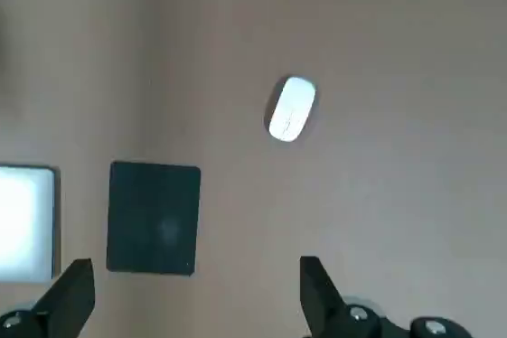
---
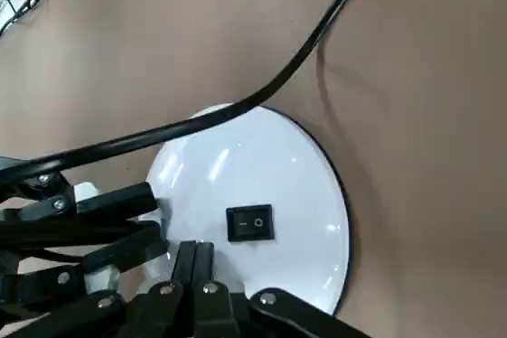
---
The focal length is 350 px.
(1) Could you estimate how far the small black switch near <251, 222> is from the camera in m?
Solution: 0.172m.
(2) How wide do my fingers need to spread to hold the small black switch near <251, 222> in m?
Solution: 0.016m.
